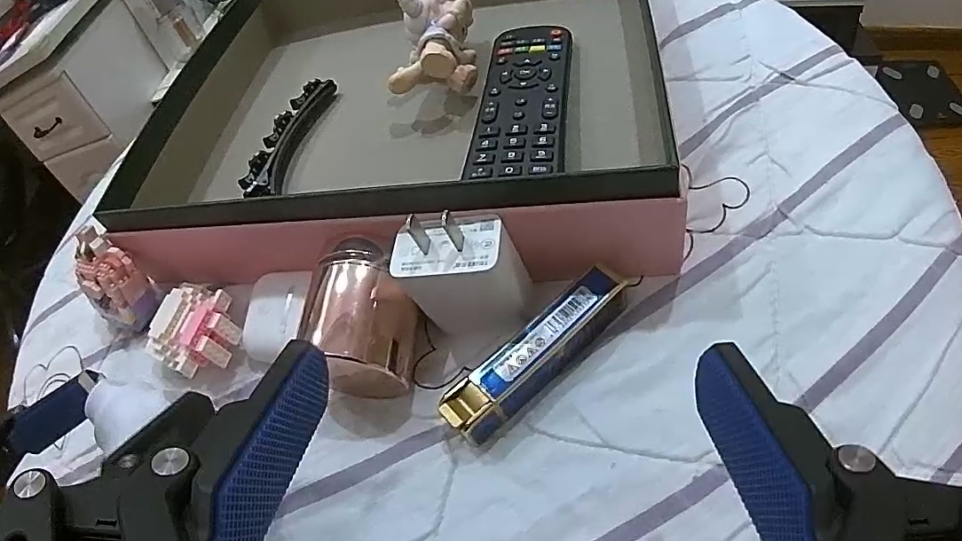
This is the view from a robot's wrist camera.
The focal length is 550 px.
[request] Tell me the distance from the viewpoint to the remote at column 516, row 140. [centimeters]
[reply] 24.4 cm
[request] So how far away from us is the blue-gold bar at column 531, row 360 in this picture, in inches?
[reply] 7.2 in
